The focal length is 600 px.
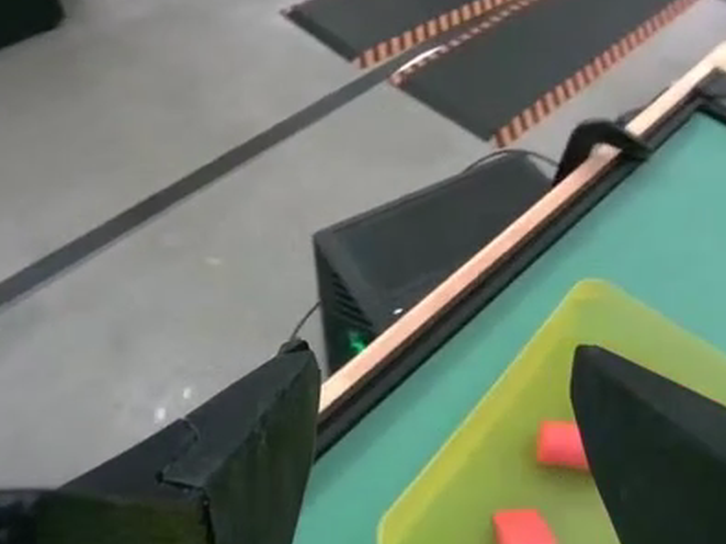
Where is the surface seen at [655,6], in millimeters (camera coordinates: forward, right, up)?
(2324, 1186, 1077)

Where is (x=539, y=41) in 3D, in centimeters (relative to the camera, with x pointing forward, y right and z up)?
(217.2, 66.0, 86.1)

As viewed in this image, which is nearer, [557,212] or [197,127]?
[557,212]

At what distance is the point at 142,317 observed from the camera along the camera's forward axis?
1501 mm

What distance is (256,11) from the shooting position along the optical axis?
231.5 cm

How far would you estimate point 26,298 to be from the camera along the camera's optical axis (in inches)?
60.71

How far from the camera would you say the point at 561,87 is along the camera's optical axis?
6.603ft

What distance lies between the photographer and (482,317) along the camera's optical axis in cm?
49.3

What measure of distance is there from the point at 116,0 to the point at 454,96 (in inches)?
55.92

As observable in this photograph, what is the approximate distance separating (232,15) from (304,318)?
141.3 cm

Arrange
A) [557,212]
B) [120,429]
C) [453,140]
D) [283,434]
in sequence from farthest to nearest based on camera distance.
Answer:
[453,140], [120,429], [557,212], [283,434]

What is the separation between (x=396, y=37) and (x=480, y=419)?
203.7 cm

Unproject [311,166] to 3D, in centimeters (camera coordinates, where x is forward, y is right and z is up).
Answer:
(180.0, -15.2, 31.8)

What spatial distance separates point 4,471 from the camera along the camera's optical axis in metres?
1.286

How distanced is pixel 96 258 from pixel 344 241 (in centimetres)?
92.9

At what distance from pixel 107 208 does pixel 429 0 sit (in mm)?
1477

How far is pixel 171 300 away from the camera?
1528 millimetres

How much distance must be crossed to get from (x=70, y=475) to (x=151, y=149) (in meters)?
0.991

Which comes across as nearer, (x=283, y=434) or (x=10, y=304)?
(x=283, y=434)

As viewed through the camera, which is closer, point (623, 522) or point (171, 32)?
point (623, 522)

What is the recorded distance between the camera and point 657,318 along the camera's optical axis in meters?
0.416

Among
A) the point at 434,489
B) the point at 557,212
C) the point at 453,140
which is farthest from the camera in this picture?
the point at 453,140

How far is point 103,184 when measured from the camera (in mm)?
1775
